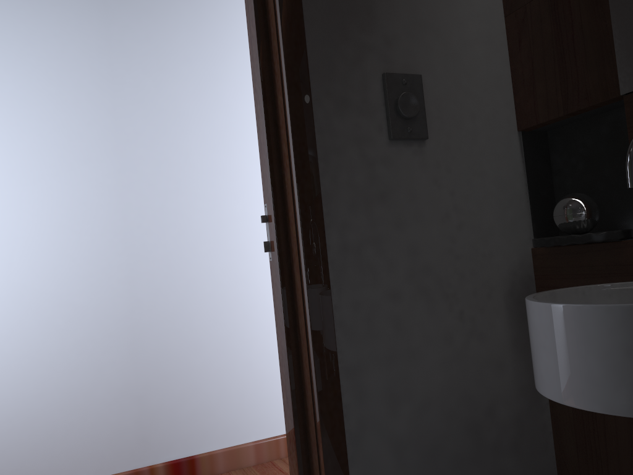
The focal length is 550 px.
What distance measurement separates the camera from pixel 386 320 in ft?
4.20

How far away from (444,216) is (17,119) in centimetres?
201

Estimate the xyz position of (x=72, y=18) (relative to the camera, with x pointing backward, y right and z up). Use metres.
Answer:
(-2.55, -1.13, 1.02)

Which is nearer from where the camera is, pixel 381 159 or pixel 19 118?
pixel 381 159

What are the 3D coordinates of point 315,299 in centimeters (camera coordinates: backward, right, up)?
(-121, 0, -14)

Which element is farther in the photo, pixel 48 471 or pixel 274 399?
pixel 274 399

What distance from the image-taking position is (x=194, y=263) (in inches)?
106

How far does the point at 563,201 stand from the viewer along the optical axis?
1.31 m

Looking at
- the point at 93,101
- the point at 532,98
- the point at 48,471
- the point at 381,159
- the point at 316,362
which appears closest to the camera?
the point at 316,362

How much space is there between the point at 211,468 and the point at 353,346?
5.65ft

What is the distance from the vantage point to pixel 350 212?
4.15 ft

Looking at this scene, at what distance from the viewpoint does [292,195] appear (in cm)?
123

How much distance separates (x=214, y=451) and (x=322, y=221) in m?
1.84

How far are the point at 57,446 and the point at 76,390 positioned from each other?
245 mm

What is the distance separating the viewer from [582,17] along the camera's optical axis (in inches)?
50.5

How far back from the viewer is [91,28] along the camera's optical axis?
8.47 feet

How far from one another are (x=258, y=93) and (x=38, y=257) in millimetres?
1611

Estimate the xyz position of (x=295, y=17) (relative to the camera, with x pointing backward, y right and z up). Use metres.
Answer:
(-1.25, -0.05, 0.50)

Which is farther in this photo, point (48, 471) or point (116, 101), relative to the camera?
point (116, 101)

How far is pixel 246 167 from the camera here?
283 cm

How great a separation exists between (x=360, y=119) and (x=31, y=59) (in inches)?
74.3

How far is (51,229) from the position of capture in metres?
2.44

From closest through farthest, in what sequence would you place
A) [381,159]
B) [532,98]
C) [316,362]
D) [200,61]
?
[316,362]
[381,159]
[532,98]
[200,61]
